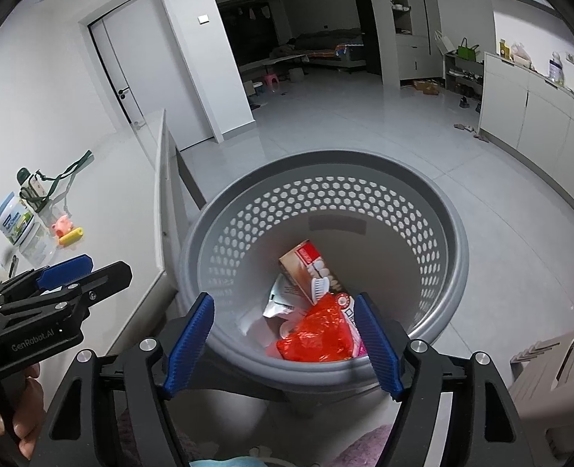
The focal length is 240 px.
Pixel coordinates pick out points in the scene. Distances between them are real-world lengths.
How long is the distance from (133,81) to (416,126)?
2790 millimetres

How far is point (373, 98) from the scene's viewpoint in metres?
2.373

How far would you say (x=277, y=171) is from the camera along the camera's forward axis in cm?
29.5

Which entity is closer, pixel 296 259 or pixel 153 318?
pixel 153 318

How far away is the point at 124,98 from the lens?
5.768ft

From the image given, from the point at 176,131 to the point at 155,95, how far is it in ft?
1.626

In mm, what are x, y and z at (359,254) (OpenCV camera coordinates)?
(110, 32, 349)

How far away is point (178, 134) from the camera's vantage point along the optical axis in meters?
2.270

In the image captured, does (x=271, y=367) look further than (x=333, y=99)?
No

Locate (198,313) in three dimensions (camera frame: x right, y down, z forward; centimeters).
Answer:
(-3.8, 3.4, 9.3)

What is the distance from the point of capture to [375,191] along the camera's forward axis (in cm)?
28.2

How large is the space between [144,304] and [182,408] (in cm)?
86.3

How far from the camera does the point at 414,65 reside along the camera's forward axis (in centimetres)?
238.7

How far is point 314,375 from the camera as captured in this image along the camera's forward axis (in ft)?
0.377

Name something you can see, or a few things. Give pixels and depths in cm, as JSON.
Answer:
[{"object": "perforated basket", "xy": [453, 248], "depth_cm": 15.5}, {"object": "red wrapper", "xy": [314, 333], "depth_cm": 24.4}]

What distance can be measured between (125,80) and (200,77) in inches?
34.14

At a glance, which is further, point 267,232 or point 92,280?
point 267,232

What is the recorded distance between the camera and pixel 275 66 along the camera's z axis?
160.53 inches
